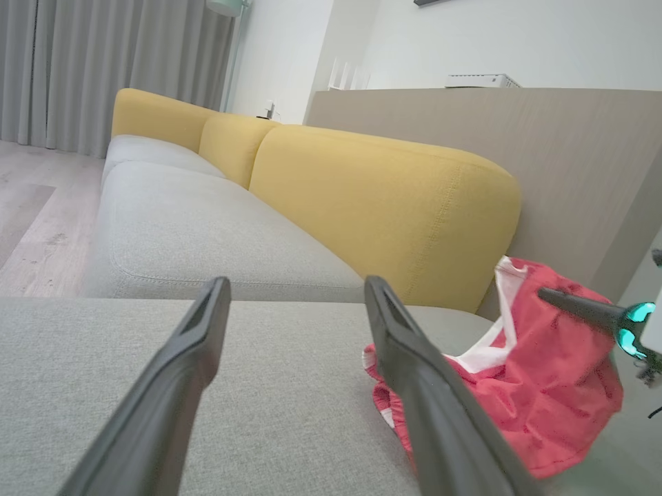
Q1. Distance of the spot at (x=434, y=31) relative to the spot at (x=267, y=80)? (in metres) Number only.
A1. 1.3

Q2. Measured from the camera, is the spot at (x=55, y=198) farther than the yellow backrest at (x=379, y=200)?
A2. Yes.

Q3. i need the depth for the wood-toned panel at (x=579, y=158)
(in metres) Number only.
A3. 0.8

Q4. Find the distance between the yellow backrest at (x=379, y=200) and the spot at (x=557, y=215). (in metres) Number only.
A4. 0.4

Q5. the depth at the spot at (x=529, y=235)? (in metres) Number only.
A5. 0.9

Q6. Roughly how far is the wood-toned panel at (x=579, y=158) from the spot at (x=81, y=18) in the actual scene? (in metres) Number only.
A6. 3.6

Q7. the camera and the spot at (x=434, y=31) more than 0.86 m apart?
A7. Yes.

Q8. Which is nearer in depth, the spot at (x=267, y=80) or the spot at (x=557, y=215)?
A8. spot at (x=557, y=215)

